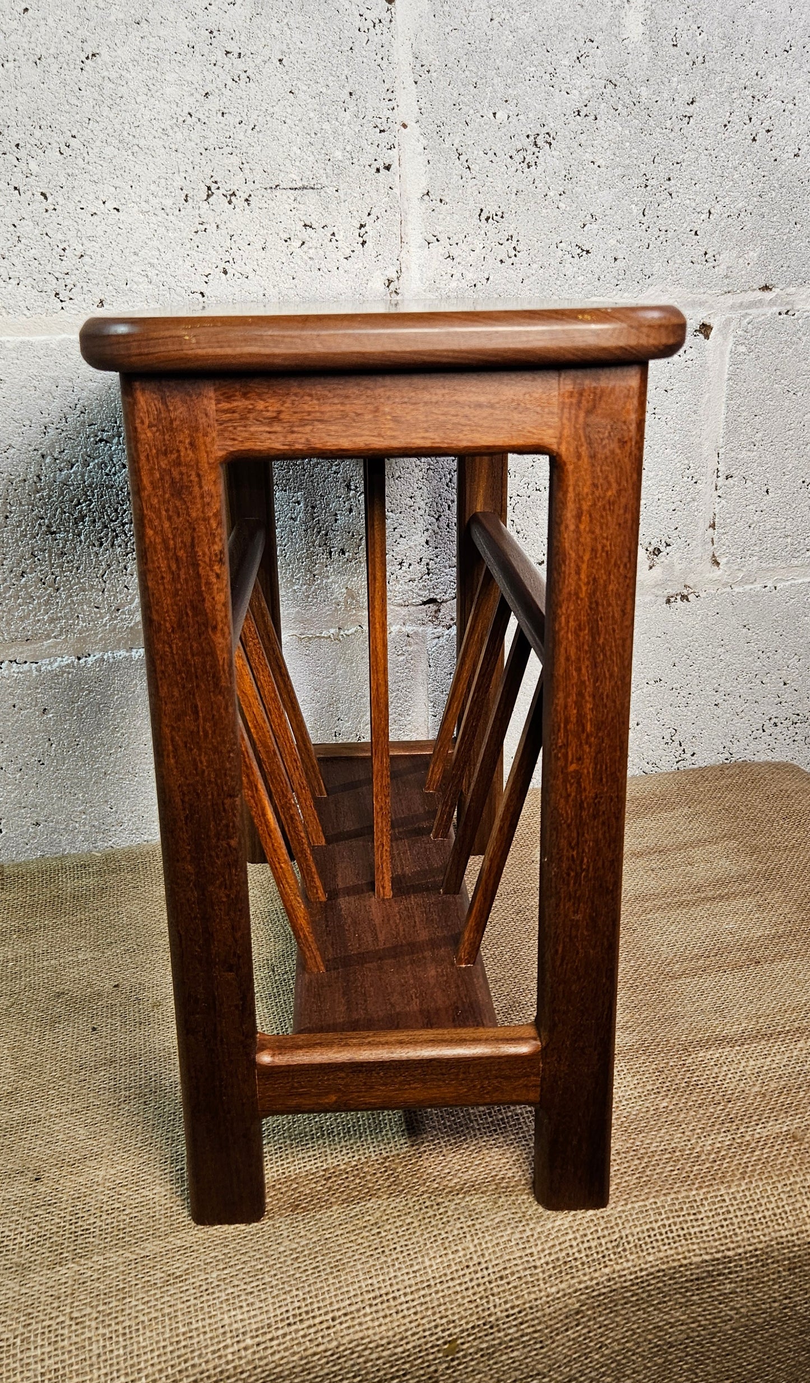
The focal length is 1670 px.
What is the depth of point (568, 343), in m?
0.834
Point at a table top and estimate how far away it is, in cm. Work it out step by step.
Location: (380, 338)
Endpoints: (81, 342), (683, 334)
Apparent size = √((683 − 81)² + (342 − 334)²) = 602 px
Physical size ≈ 30.0 cm
Depth = focal length × physical size / apparent size = 1670 × 30.0 / 602 = 83.2 cm
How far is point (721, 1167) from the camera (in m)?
1.020
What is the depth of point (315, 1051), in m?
0.966
